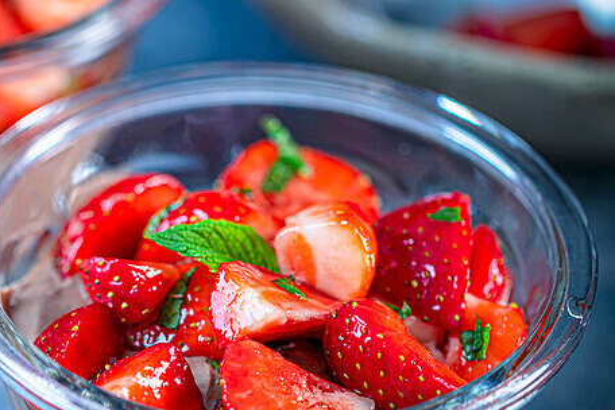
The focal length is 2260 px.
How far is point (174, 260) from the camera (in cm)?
32.4
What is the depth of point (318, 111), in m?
0.364
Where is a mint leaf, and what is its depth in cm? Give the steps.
Pixel: (217, 243)
Opposite edges: (155, 233), (274, 252)
Apparent size = sqrt((274 - 155)^2 + (252 - 233)^2) = 121 px
Physical size ≈ 1.7 cm
Distance from the camera = focal length * physical size / apparent size = 2260 * 1.7 / 121 = 31.8 cm
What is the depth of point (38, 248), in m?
0.352
